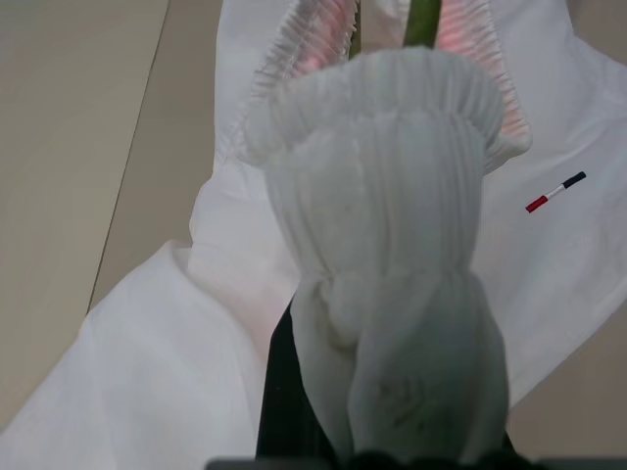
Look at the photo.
Check whether the distance from the camera to the point at x=120, y=252 is below 66 cm. (yes/no) -> yes
What's the camera's distance to the point at x=340, y=185? (Unit: cm) -> 7.2 cm
Which sits in front relative to the camera, the point at x=41, y=383 or the point at x=291, y=410? -> the point at x=291, y=410
How far away does the point at x=76, y=303 sit from the point where this was shot? (Unit: cm) -> 26.3 cm
Camera-to-point at x=341, y=162 range? (Unit: cm) -> 7.2 cm
So how far away from us is the point at x=416, y=206 in this picture? (Unit: cm) -> 6.8 cm
